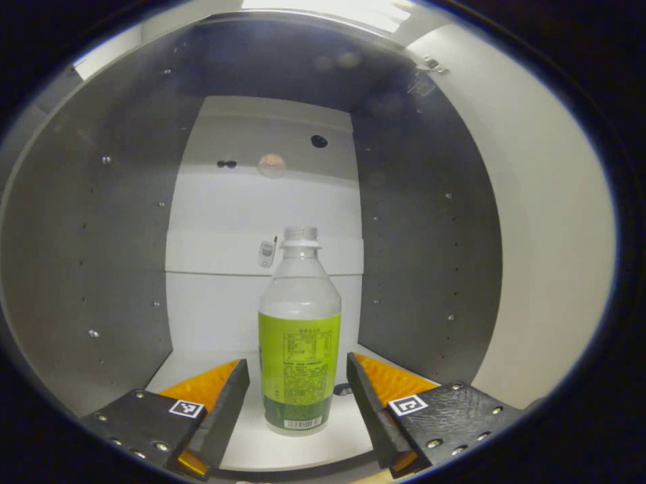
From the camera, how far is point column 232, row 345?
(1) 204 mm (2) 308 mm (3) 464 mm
(2)
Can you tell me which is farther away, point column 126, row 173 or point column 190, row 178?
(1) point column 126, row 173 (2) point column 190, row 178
(2)
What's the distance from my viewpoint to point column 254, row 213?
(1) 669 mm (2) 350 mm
(2)
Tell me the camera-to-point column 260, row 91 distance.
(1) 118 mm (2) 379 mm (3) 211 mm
(2)
